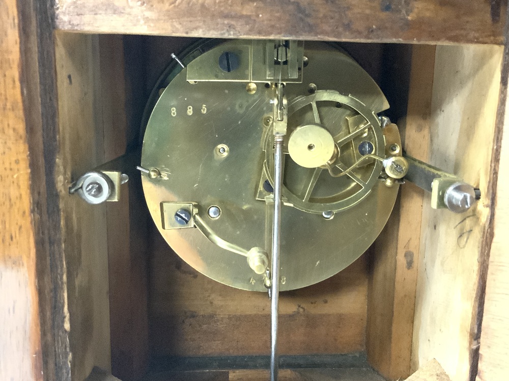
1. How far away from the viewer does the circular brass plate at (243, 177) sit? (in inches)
9.5 in
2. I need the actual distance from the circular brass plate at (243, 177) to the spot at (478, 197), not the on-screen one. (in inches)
3.2 in
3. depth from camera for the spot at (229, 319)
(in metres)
0.290 m
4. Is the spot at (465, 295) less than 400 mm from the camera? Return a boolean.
true
